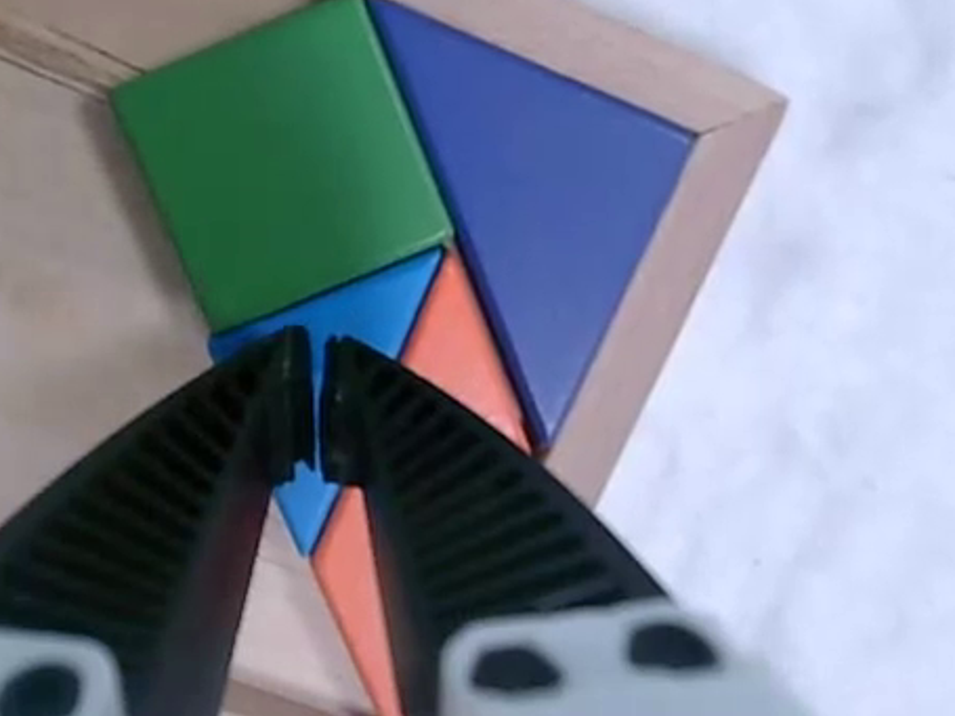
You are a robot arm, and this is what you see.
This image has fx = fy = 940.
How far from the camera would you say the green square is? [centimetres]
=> 12.2 cm
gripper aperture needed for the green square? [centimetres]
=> 3.4 cm
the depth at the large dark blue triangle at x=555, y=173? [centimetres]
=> 12.4 cm
